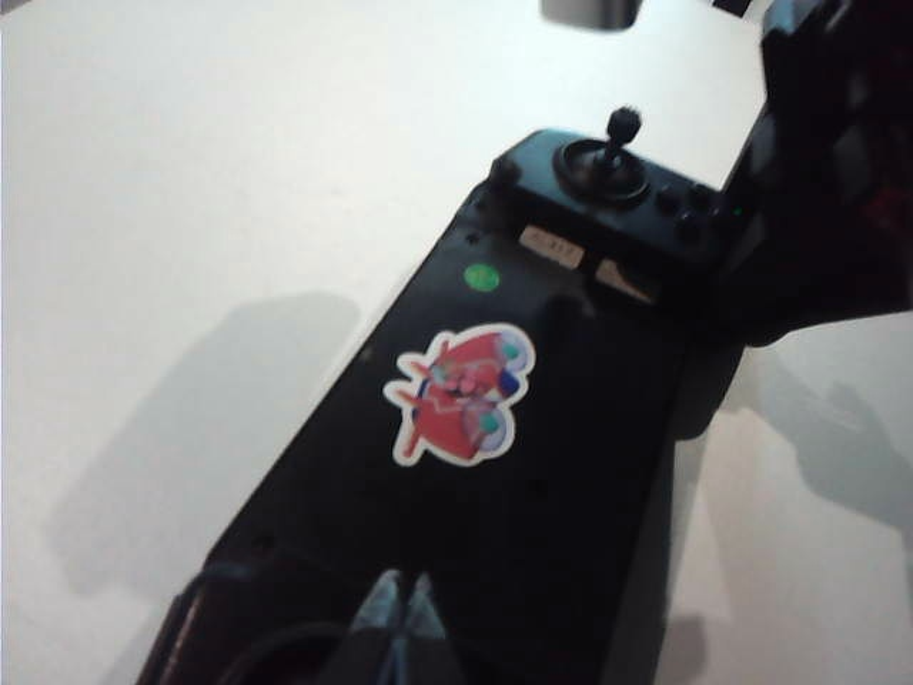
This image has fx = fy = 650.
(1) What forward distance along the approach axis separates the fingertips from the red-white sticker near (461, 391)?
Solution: Roughly 6.9 cm
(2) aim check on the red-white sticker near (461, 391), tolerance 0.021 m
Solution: Yes
